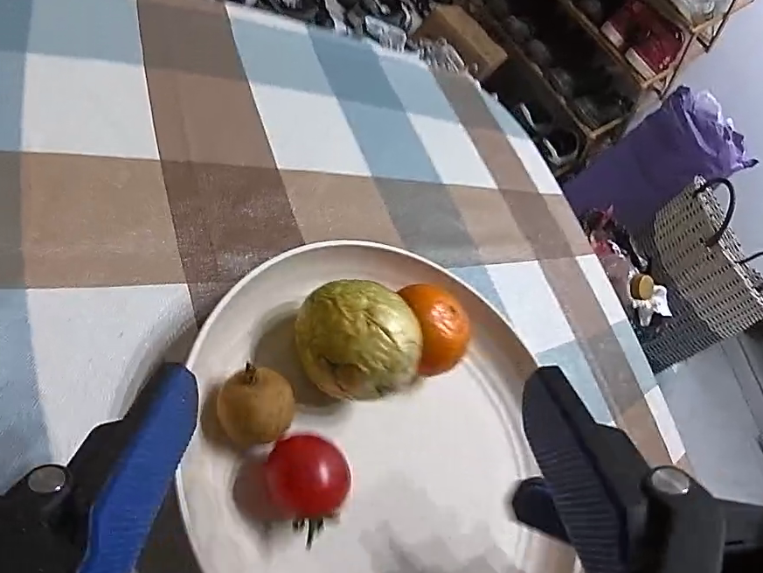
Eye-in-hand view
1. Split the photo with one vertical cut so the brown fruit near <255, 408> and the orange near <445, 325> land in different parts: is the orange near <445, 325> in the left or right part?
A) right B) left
A
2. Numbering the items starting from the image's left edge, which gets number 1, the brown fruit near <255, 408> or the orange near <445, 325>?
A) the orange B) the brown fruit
B
